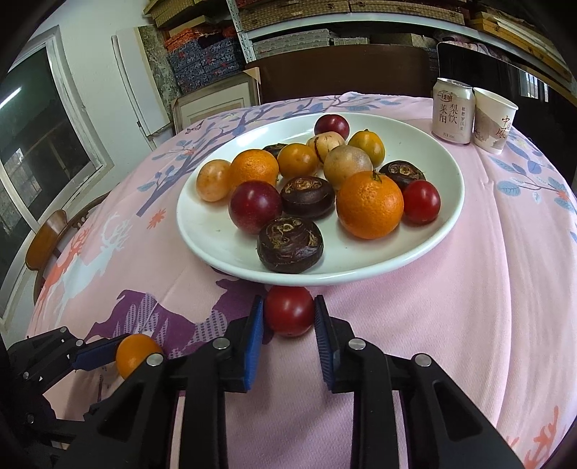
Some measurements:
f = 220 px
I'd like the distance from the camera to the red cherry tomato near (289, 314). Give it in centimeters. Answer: roughly 10.9cm
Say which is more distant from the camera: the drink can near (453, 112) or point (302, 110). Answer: point (302, 110)
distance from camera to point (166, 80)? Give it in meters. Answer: roughly 1.005m
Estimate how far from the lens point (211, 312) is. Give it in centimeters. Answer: roughly 14.3cm
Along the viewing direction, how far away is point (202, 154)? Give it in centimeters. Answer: roughly 33.5cm
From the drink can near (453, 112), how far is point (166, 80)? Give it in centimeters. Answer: roughly 161.9cm
